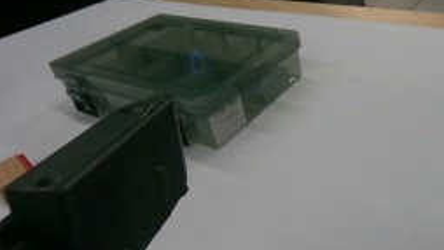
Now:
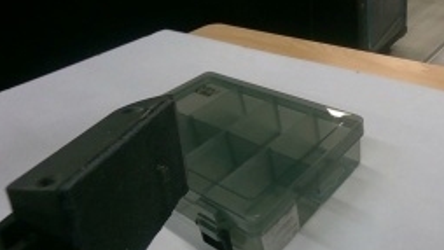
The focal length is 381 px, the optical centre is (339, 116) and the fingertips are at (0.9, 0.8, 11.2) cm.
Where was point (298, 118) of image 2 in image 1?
[241, 40]
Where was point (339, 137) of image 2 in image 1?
[277, 48]
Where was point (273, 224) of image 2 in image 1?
[219, 109]
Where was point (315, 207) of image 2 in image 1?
[260, 109]
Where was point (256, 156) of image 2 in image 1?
[202, 66]
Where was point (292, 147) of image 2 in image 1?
[234, 57]
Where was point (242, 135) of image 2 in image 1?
[190, 54]
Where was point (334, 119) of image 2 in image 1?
[273, 36]
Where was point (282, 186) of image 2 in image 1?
[223, 79]
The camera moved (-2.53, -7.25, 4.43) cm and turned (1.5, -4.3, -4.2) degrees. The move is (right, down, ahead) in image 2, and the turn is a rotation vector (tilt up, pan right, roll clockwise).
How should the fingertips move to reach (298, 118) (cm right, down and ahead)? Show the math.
In image 1: (241, 40)
Lens distortion: small
Corrected for the turn = (241, 40) rotated by (-1.5, 4.3, 4.2) degrees = (277, 46)
Parallax in y = 46 − 118 = -72 px
Pixels from centre = 46 − 116 = -70 px
Depth = (focal length × move down − pixels from centre × move ahead) / parallax = (381 × (-7.25) − (-70) × 4.43) / (-72) = (-2762.25 − (-310.1)) / (-72) = -2452.15 / (-72) = 34.1 cm
Right of the camera = (x − centre x) × depth / focal length = (298 − 339) × 34.1 / 381 = -3.7 cm
Down from the camera = (y − centre y) × depth / focal length = (118 − 116) × 34.1 / 381 = 0.2 cm
From the fingertips = (right, down, depth) − fingertips = (-3.7, 0.2, 34.1) − (0.9, 0.8, 11.2) = (-4.6, -0.6, 22.9) cm
Between the fingers? no
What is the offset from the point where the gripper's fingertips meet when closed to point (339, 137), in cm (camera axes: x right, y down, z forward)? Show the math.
In image 1: (277, 48)
Lens distortion: small
Corrected for the turn = (277, 48) rotated by (-1.5, 4.3, 4.2) degrees = (311, 56)
Parallax in y = 56 − 137 = -81 px
Pixels from centre = 56 − 116 = -60 px
Depth = (focal length × move down − pixels from centre × move ahead) / parallax = (381 × (-7.25) − (-60) × 4.43) / (-81) = (-2762.25 − (-265.8)) / (-81) = -2496.45 / (-81) = 30.8 cm
Right of the camera = (x − centre x) × depth / focal length = (339 − 339) × 30.8 / 381 = 0.0 cm
Down from the camera = (y − centre y) × depth / focal length = (137 − 116) × 30.8 / 381 = 1.7 cm
From the fingertips = (right, down, depth) − fingertips = (0.0, 1.7, 30.8) − (0.9, 0.8, 11.2) = (-0.9, 0.9, 19.6) cm
Between the fingers? no
